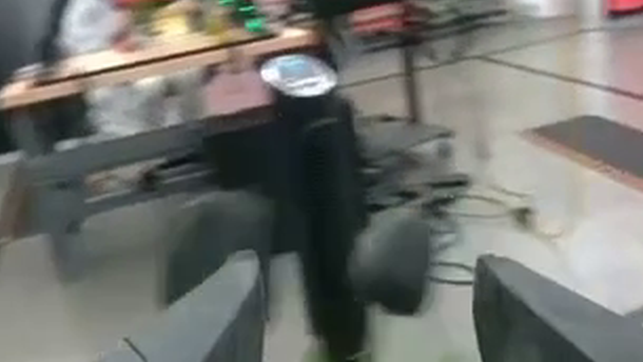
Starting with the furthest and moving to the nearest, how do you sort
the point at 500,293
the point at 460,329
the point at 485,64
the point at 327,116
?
the point at 485,64 → the point at 460,329 → the point at 327,116 → the point at 500,293

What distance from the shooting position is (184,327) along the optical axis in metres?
0.079

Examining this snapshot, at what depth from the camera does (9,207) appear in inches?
156.39

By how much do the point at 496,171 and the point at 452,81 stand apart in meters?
1.631

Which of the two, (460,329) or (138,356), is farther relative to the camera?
(460,329)

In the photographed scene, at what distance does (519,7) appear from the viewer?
5928mm

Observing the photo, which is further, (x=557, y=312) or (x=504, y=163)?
(x=504, y=163)

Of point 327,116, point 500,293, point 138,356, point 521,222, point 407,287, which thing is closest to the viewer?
point 138,356

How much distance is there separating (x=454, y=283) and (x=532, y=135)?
1.493 metres

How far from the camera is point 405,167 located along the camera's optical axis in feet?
11.481

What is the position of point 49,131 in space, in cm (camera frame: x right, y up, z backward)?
(-115.9, 21.1, -287.9)

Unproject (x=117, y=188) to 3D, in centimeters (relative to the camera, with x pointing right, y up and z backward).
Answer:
(-98.5, -3.5, -327.1)

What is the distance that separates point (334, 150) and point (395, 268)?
0.973 meters

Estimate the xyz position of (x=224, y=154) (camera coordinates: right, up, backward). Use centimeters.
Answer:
(-38.8, 10.6, -272.0)

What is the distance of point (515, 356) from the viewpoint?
0.089 m

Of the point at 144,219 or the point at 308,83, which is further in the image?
the point at 144,219

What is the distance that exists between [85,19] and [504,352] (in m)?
3.323

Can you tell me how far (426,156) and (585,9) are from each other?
3.035 meters

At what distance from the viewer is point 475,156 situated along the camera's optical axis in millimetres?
3505

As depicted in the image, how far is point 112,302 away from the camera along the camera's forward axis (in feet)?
8.875

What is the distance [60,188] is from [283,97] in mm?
2031

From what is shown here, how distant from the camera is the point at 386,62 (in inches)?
196.33

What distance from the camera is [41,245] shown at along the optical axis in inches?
132.92
